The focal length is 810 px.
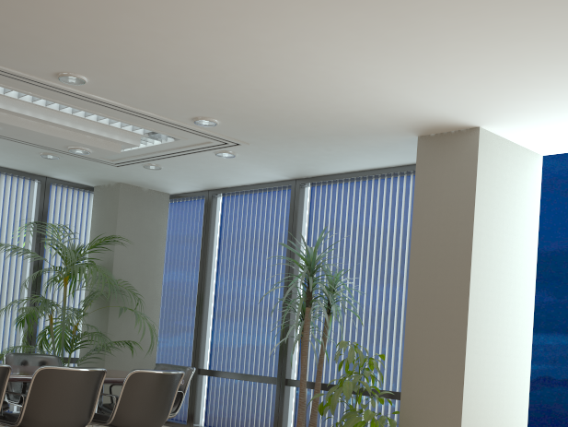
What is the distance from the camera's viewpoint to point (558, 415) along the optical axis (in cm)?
3028

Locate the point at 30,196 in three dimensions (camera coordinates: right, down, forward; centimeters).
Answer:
(-319, -21, 1021)

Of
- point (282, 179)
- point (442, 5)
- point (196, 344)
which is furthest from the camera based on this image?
point (196, 344)

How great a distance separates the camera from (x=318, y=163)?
8494 mm

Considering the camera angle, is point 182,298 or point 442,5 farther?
point 182,298

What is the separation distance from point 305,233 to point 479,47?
4.47 metres

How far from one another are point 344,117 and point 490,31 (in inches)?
80.9

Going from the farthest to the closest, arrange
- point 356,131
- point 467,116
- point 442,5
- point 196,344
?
point 196,344 → point 356,131 → point 467,116 → point 442,5

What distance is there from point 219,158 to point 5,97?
2406 millimetres

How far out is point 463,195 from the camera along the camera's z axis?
6763mm

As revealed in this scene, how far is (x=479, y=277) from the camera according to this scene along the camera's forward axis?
6.67m

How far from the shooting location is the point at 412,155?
310 inches

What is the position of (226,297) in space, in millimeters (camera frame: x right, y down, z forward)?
(-708, 1039, 9999)

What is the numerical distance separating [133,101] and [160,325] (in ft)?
15.8

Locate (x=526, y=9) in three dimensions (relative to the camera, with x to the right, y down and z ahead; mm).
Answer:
(1297, -1082, 4540)

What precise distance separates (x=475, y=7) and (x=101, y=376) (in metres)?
3.99

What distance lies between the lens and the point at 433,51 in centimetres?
522

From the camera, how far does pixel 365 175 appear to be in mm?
8638

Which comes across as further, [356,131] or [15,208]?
[15,208]

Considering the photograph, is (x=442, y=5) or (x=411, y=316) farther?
(x=411, y=316)

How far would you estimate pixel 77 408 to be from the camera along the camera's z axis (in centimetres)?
630

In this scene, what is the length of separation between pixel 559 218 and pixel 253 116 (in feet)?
88.5

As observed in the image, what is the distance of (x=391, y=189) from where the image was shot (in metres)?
8.49
